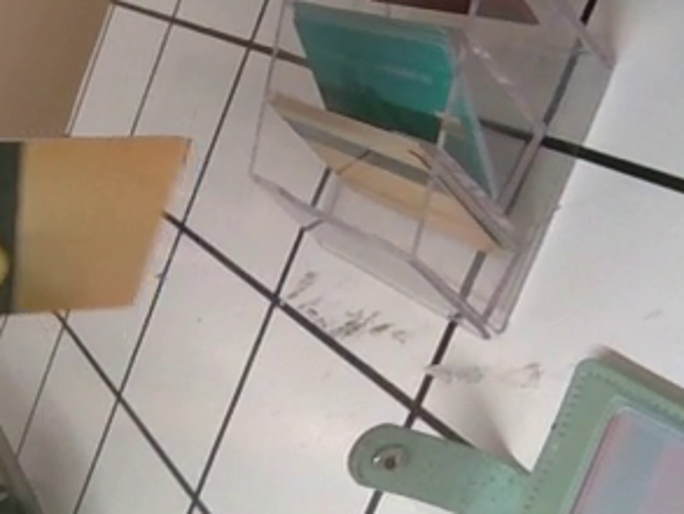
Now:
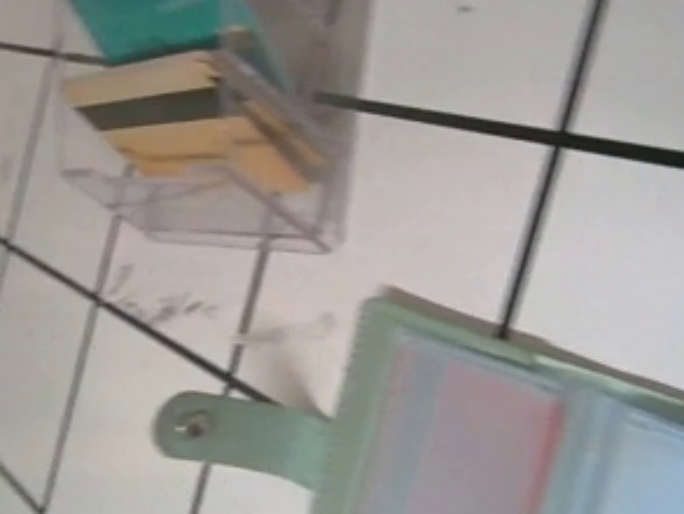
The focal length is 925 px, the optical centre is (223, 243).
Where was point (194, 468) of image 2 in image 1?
[370, 490]
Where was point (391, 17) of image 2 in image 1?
[644, 72]
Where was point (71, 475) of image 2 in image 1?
[228, 465]
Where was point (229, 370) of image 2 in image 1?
[416, 399]
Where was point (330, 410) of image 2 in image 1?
[528, 462]
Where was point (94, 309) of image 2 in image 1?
[271, 308]
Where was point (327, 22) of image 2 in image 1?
[570, 65]
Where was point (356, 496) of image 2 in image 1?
out of view
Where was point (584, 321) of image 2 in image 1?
out of view
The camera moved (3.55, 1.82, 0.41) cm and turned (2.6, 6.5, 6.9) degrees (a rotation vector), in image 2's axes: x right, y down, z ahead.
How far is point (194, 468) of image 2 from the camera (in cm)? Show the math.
Same point in image 1: (370, 490)
Lens distortion: small
With the camera's turn undone = (370, 490) rotated by (-2.6, -6.5, -6.9) degrees = (296, 519)
Shift in x = 296 - 194 = 102 px
Pixels from centre = 296 - 223 = 73 px
Depth = (focal length * move right - pixels from centre * move ahead) / shift = (925 * 3.55 - 73 * 0.41) / 102 = (3283.75 - 29.93) / 102 = 3253.82 / 102 = 31.9 cm
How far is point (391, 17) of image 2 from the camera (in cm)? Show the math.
Same point in image 1: (644, 72)
Lens distortion: small
With the camera's turn undone = (644, 72) rotated by (-2.6, -6.5, -6.9) degrees = (501, 81)
Shift in x = 501 - 391 = 110 px
Pixels from centre = 501 - 223 = 278 px
Depth = (focal length * move right - pixels from centre * move ahead) / shift = (925 * 3.55 - 278 * 0.41) / 110 = (3283.75 - 113.98) / 110 = 3169.77 / 110 = 28.8 cm
